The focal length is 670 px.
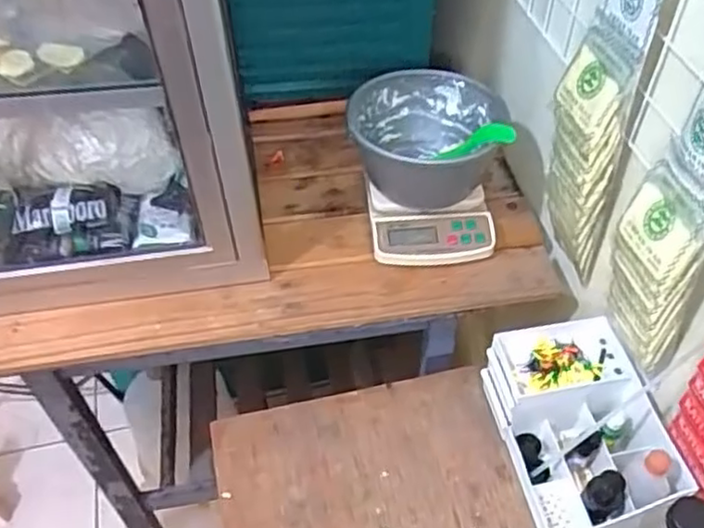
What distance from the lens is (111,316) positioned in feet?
2.665

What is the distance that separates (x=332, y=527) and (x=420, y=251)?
1.135 ft

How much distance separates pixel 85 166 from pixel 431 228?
1.343 ft

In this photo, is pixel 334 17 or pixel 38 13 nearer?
pixel 38 13

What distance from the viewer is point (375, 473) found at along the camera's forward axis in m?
0.745

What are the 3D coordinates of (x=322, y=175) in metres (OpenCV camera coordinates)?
(-0.039, -0.124, 0.979)

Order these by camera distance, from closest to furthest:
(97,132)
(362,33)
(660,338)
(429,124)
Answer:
1. (660,338)
2. (97,132)
3. (429,124)
4. (362,33)

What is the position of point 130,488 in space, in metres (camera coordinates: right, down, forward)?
(-0.344, 0.353, 1.072)

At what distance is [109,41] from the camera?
72.8cm

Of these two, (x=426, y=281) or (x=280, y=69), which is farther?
(x=280, y=69)

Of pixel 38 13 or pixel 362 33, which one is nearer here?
pixel 38 13

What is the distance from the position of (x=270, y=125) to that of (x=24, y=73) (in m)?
0.410

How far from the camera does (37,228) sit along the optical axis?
793mm

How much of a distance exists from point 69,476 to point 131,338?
3.272ft

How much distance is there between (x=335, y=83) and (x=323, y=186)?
21.9cm

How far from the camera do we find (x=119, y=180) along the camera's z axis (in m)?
0.834

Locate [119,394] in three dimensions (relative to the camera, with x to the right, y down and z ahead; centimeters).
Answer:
(-52.1, 29.8, 157.2)

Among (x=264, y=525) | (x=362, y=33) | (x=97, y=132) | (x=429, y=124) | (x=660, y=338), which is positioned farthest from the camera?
(x=362, y=33)

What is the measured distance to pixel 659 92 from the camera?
640 millimetres

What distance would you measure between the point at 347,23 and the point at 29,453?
4.018 ft

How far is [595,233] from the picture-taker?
2.523 feet

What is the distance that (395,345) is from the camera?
1437 millimetres

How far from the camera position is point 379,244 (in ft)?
2.812
